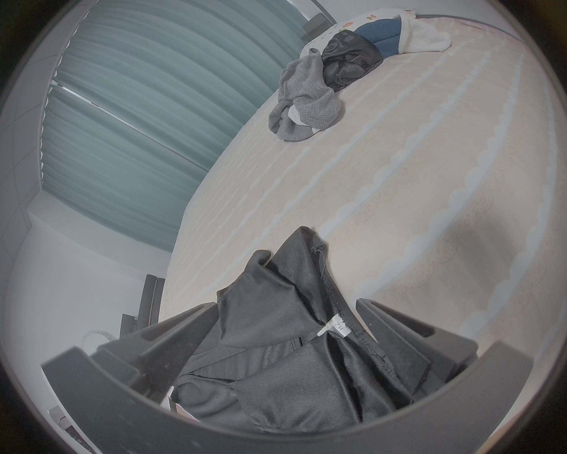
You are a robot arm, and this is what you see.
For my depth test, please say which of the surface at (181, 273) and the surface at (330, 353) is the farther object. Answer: the surface at (181, 273)
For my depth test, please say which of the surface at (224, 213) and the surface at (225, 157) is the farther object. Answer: the surface at (225, 157)
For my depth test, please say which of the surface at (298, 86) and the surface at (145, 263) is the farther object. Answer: the surface at (145, 263)
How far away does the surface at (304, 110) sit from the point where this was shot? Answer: approx. 23.4 centimetres
